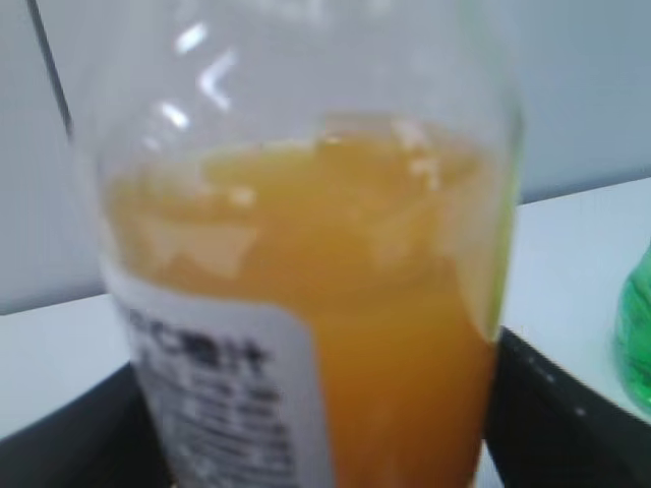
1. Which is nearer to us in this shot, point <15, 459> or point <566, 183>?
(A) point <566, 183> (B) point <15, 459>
B
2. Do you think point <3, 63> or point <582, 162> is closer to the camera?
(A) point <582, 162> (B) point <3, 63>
B
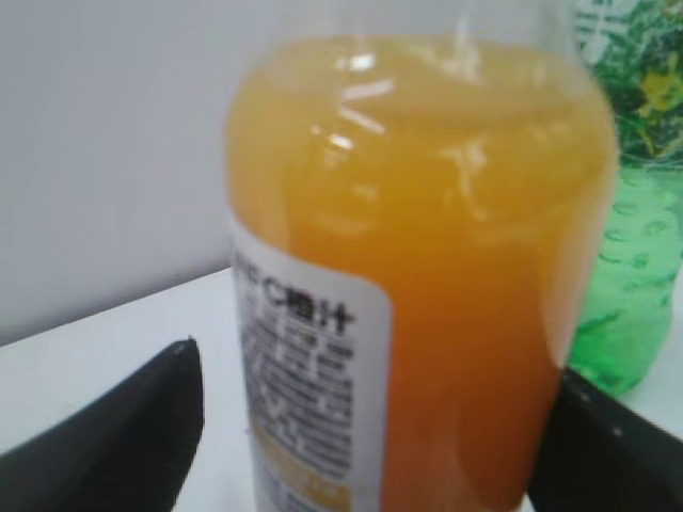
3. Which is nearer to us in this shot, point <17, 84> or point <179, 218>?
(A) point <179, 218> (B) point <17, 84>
B
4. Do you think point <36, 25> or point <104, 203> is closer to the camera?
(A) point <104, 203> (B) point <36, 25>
B
